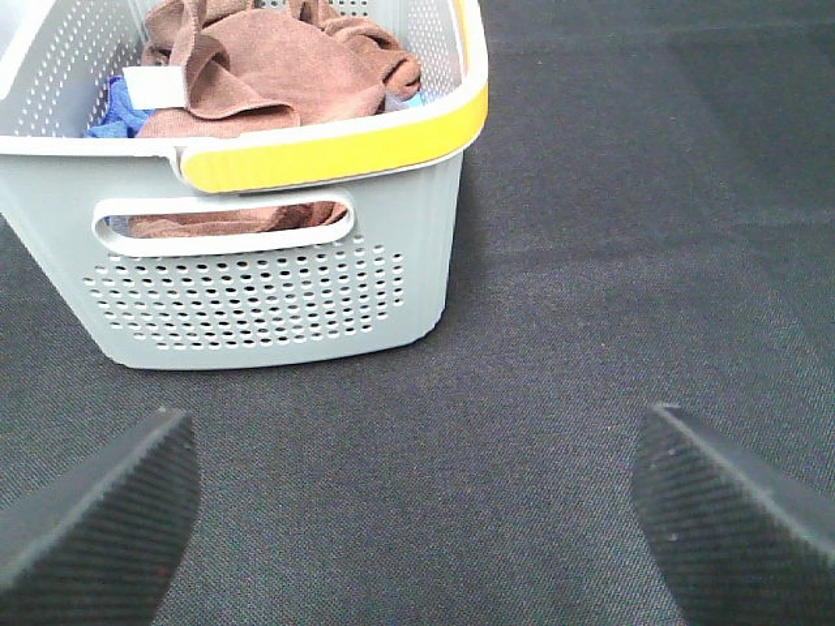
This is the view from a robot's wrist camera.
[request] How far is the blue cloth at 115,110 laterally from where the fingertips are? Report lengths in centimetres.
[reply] Left 21.3cm
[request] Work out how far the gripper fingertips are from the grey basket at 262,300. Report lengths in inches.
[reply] 9.9in
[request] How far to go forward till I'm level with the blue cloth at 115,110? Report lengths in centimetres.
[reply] 39.1cm
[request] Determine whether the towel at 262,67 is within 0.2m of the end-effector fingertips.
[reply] No
